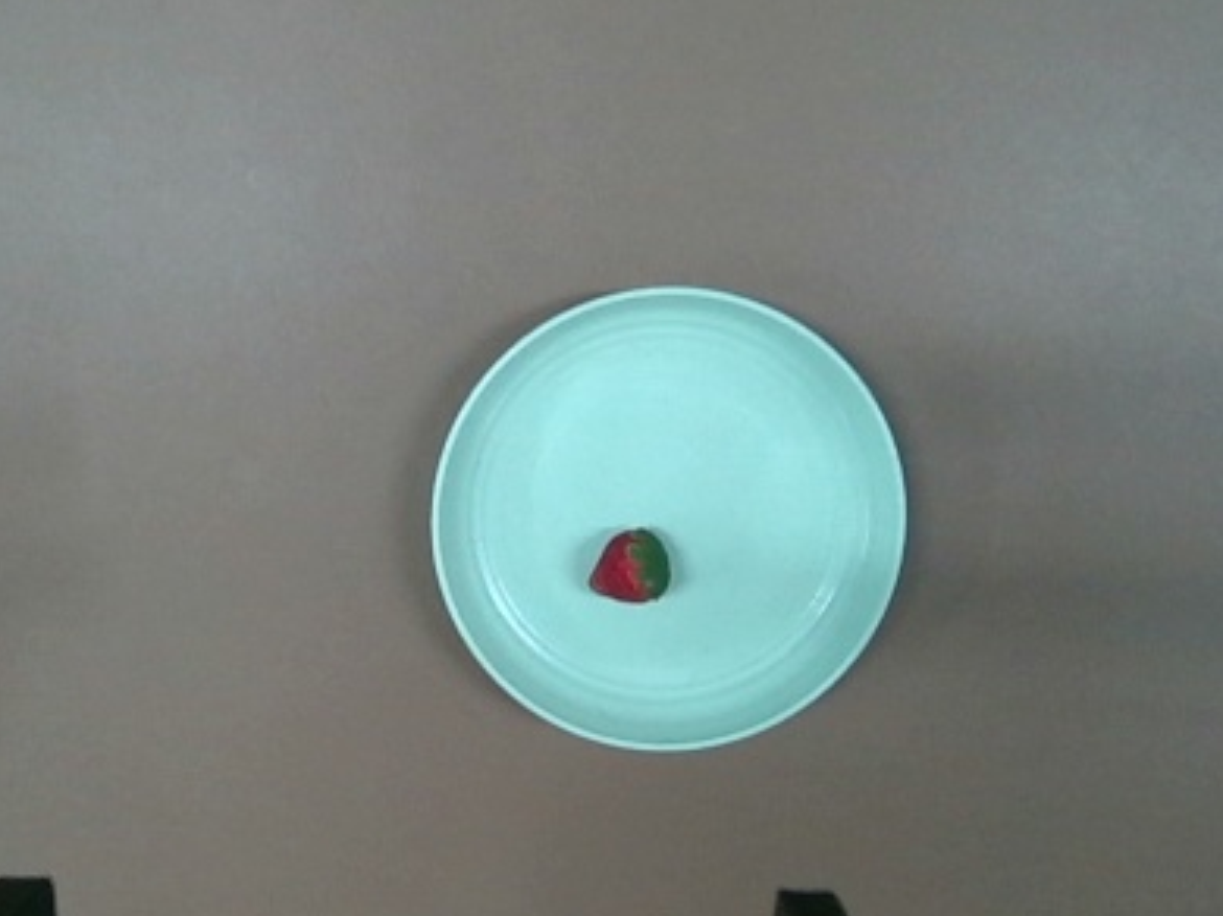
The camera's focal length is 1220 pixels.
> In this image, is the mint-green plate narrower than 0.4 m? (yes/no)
Yes.
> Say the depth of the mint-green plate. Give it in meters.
0.522
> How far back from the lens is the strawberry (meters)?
0.504
